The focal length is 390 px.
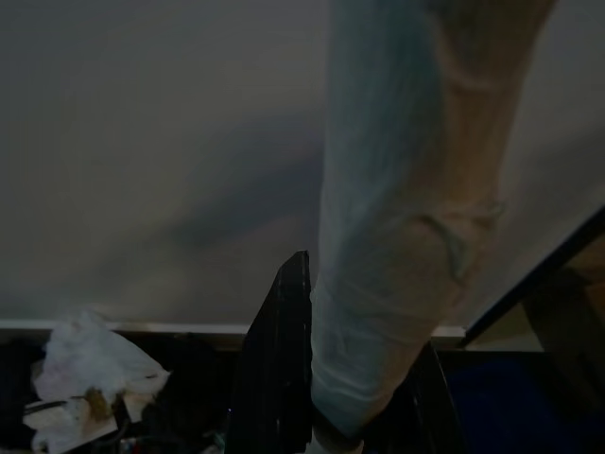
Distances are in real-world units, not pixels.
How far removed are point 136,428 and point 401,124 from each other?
71.6 cm

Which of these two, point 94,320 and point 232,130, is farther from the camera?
point 94,320

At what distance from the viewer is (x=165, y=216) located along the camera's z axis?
0.476 m

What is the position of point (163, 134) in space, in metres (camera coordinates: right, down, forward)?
(-0.143, -0.092, 0.386)

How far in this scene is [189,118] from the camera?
0.374m

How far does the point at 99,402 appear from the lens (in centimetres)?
58.5

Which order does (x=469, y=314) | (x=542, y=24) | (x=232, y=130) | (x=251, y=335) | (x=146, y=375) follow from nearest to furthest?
(x=542, y=24) → (x=251, y=335) → (x=232, y=130) → (x=146, y=375) → (x=469, y=314)

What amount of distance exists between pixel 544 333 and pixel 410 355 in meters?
1.023

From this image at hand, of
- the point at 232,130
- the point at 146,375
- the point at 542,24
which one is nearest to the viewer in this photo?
the point at 542,24

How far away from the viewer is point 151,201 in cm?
45.6

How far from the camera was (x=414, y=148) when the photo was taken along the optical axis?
0.163ft

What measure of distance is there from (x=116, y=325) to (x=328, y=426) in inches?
27.88

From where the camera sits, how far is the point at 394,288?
0.192 feet

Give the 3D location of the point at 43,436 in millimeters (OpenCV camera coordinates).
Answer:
(-392, 314, 572)

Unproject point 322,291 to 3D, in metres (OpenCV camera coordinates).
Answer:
(0.003, 0.010, 0.061)

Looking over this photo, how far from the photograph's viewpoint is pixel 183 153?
40.6 cm

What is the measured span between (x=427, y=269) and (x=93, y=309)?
0.716 meters

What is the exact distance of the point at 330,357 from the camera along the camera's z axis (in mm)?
61

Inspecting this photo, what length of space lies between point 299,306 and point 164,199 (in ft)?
1.366

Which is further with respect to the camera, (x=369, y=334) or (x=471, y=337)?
(x=471, y=337)

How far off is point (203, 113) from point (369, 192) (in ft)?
1.149

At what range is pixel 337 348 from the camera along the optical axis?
6.0cm

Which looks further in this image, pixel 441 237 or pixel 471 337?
pixel 471 337
